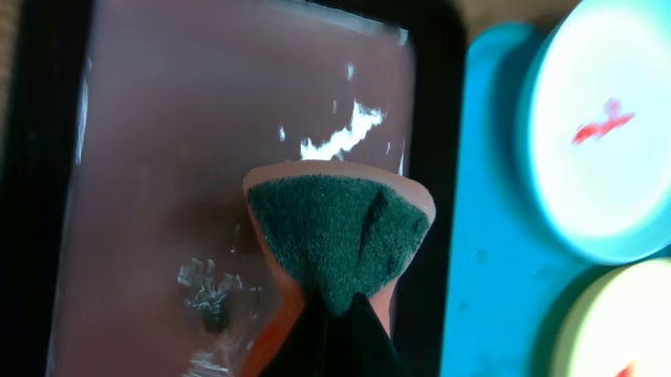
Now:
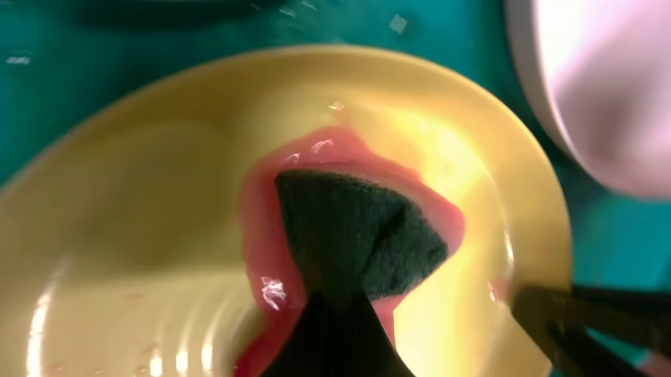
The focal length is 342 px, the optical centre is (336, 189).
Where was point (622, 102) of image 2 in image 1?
out of view
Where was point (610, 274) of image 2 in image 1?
out of view
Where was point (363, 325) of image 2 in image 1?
on the gripper
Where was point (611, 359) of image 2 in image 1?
out of view
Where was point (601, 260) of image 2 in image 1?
out of view
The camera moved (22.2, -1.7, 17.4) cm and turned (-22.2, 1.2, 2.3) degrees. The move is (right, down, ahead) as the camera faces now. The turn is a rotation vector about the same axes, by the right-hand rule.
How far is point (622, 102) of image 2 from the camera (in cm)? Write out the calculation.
In image 1: out of view, so can't triangulate
Depth ≈ 13.1 cm
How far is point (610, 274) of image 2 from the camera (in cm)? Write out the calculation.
In image 1: out of view, so can't triangulate
Depth ≈ 18.0 cm
